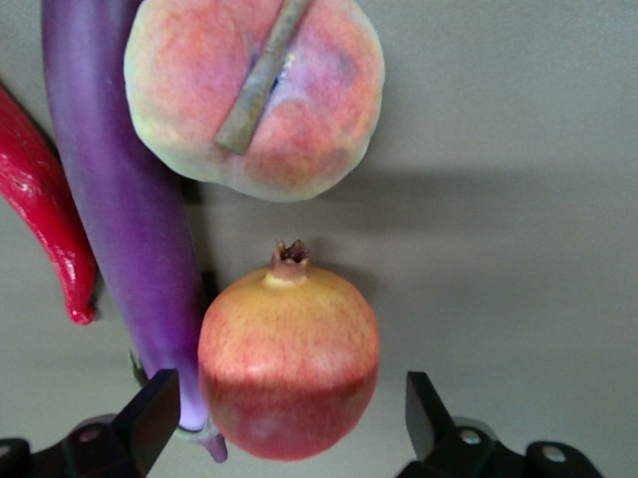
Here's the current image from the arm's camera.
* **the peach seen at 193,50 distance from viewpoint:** 0.098 m
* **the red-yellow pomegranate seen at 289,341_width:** 0.074 m
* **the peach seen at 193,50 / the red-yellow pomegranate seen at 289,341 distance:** 0.094 m
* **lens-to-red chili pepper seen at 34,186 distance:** 0.162 m
